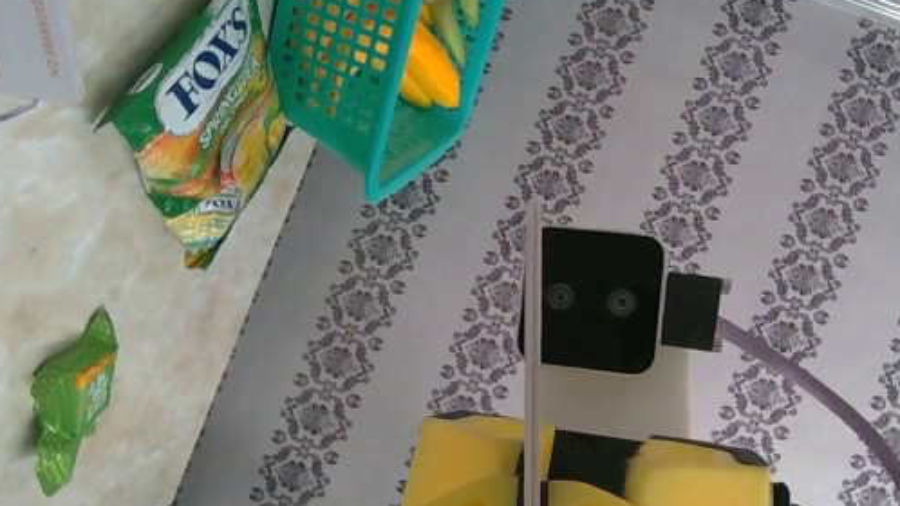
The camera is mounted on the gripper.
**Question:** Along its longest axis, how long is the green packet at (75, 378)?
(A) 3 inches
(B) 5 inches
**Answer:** A

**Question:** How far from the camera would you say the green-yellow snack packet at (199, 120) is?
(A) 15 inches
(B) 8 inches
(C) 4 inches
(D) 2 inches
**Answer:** A

